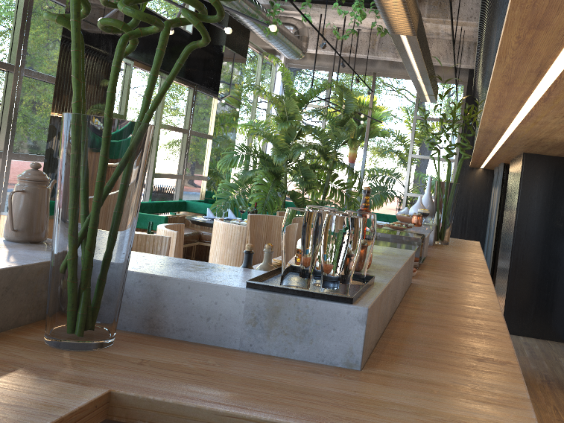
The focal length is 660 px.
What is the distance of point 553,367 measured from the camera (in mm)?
5947

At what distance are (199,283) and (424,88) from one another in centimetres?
400

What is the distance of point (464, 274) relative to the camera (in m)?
3.62

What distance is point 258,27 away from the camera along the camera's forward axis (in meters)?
9.72

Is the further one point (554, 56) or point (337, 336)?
point (554, 56)

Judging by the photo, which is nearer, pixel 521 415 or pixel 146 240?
pixel 521 415

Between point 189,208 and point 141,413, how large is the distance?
906cm

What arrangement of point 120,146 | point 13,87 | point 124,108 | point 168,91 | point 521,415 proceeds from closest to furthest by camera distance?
point 521,415 → point 120,146 → point 13,87 → point 124,108 → point 168,91

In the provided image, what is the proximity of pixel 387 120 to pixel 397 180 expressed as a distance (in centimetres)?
130

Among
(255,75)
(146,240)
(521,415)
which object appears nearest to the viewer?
(521,415)

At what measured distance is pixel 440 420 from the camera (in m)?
1.31

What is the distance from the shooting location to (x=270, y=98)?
10.4m

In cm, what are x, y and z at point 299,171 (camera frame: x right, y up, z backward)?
(27, 64, -1055)

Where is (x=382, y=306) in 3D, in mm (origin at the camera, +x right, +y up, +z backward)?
(290, -273, -1908)

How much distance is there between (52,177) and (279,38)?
16.8ft

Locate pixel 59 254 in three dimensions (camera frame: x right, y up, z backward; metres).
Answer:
(-0.48, -0.09, -1.53)

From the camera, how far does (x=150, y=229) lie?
734cm

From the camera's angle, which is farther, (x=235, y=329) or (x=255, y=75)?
(x=255, y=75)

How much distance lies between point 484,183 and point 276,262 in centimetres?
1082

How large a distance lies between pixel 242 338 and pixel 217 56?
9019 millimetres

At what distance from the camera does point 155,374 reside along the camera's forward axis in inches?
56.7

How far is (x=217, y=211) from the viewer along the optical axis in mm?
8432

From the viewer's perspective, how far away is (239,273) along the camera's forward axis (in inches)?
74.6
